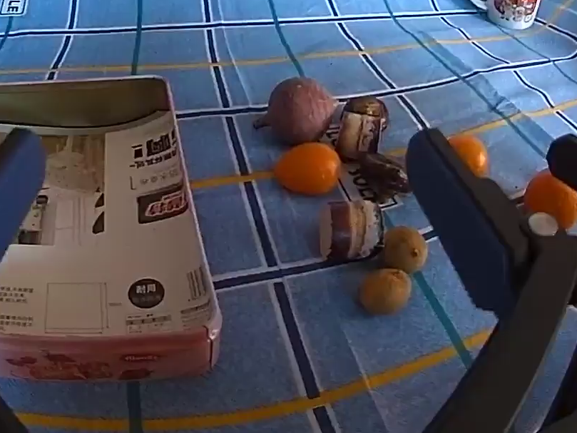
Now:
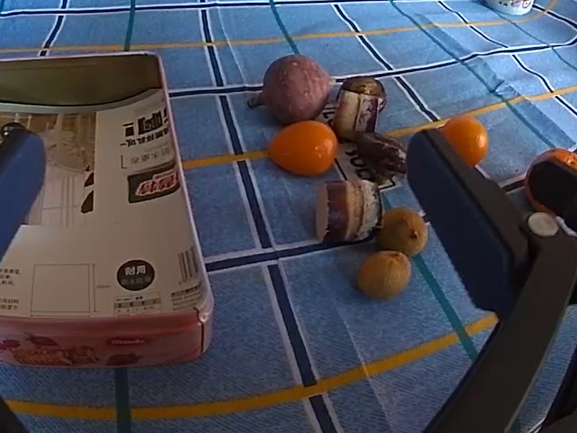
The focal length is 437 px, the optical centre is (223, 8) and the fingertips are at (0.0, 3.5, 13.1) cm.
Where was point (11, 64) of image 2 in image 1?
[20, 87]
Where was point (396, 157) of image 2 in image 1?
[398, 177]
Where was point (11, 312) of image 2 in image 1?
[26, 330]
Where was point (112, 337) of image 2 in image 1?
[125, 354]
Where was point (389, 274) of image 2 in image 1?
[390, 291]
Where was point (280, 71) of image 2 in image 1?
[285, 93]
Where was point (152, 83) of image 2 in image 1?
[159, 105]
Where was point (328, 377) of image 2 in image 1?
[331, 389]
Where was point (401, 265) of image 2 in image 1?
[401, 282]
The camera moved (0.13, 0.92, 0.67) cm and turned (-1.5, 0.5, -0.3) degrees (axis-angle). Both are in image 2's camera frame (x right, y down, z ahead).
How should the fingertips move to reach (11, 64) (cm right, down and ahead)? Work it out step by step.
Same point in image 1: (20, 87)
Lens distortion: too large to triangulate
Depth ≈ 28.5 cm
Right of the camera ≈ -15.3 cm
Down from the camera ≈ 4.0 cm
From the fingertips = (right, down, depth) - fingertips = (-15.3, 4.0, 28.5) - (0.0, 3.5, 13.1) = (-15.3, 0.5, 15.4) cm
Between the fingers? no
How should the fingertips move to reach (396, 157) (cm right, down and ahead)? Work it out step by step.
Same point in image 1: (398, 177)
Lens distortion: too large to triangulate
Depth ≈ 23.3 cm
Right of the camera ≈ 10.2 cm
Down from the camera ≈ 8.8 cm
From the fingertips = (right, down, depth) - fingertips = (10.2, 8.8, 23.3) - (0.0, 3.5, 13.1) = (10.2, 5.3, 10.2) cm
Between the fingers? no
